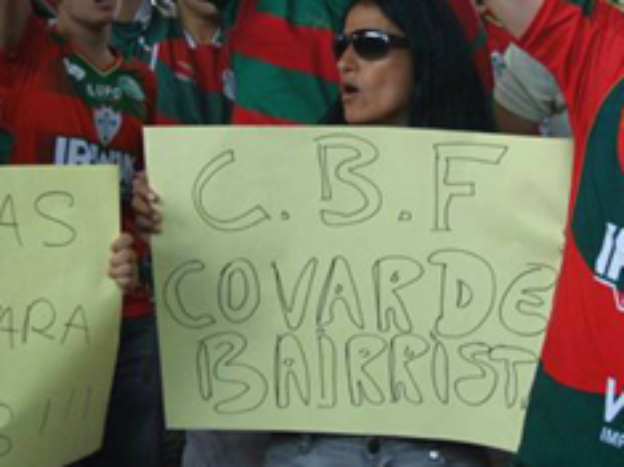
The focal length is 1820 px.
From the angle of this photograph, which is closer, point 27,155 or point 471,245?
point 471,245

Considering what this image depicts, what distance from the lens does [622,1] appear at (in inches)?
183

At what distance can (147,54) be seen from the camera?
5902 mm

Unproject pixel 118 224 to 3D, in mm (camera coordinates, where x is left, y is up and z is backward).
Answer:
(418, 20, -3916)

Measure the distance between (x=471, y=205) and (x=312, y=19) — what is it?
0.66 meters

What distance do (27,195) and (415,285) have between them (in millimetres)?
849

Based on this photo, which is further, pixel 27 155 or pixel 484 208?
pixel 27 155

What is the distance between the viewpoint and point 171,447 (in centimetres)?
827

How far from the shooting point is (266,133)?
3832 millimetres

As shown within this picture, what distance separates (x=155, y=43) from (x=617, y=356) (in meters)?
2.79

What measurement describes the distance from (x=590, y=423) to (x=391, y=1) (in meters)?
1.12

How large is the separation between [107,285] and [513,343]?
876 millimetres

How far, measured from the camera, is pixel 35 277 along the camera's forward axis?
3.89 metres

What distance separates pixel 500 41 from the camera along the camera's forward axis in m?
5.10

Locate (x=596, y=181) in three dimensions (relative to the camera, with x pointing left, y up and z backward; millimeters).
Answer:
(-505, 92, -3233)

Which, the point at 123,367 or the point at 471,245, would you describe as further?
the point at 123,367

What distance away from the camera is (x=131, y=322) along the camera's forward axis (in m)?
5.19

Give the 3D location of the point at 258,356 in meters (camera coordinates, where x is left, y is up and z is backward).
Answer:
(0.11, -0.26, -3.90)

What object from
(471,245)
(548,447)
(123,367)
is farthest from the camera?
(123,367)

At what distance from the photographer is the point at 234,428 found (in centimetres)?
394

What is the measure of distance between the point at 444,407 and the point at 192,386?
0.55 meters

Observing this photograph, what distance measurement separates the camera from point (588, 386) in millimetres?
3170

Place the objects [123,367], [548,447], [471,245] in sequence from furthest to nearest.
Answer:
[123,367]
[471,245]
[548,447]
